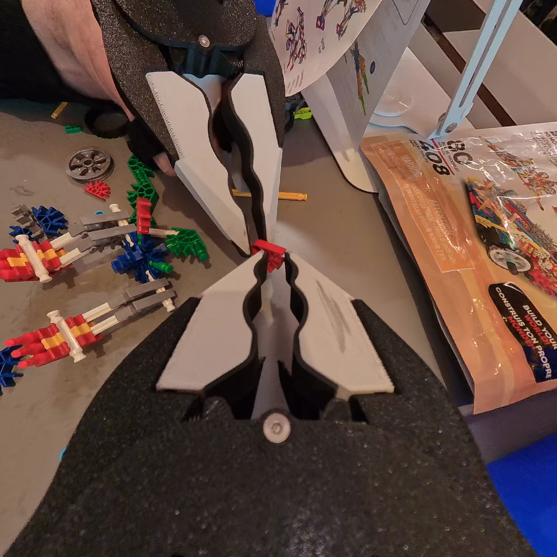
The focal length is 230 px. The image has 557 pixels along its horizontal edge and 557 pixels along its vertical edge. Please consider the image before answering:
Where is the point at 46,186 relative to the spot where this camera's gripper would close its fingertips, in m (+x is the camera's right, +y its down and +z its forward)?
(-0.207, -0.067, 0.055)

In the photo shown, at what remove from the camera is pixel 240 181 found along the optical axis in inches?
7.00

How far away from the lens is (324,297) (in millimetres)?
96

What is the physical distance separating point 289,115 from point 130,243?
0.205 metres

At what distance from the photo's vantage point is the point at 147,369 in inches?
2.66

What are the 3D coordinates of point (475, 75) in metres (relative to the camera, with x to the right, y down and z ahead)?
(0.156, -0.161, 0.185)

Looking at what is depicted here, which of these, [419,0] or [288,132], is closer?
[419,0]

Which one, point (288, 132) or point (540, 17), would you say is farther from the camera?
point (540, 17)

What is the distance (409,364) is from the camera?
0.070 meters

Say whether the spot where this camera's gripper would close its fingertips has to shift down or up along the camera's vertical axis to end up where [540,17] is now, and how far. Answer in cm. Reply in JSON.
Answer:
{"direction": "up", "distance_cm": 159.1}

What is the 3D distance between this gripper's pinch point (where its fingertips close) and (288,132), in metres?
0.170

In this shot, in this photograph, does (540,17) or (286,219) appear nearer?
(286,219)

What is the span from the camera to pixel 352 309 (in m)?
0.091

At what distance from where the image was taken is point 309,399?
0.076 metres

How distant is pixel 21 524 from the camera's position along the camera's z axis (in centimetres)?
13.0

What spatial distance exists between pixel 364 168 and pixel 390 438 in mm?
240

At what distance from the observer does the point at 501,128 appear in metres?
0.259

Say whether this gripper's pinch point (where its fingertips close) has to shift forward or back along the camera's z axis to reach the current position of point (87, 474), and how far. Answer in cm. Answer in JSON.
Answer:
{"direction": "back", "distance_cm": 10.5}

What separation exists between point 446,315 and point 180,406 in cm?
17.8

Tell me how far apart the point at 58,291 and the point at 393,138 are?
328mm

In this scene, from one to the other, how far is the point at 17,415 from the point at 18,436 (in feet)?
0.040

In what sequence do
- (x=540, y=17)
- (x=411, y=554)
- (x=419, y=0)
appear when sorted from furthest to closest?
(x=540, y=17) > (x=419, y=0) > (x=411, y=554)

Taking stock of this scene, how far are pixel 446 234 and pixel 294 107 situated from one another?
19.8 centimetres

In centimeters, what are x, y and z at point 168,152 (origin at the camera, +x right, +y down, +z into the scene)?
(-5.6, -6.5, 12.0)

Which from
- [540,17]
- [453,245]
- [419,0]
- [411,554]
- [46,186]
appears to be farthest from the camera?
[540,17]

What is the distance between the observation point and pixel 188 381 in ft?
0.212

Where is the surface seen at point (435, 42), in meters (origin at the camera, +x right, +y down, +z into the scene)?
(0.216, -0.324, 0.321)
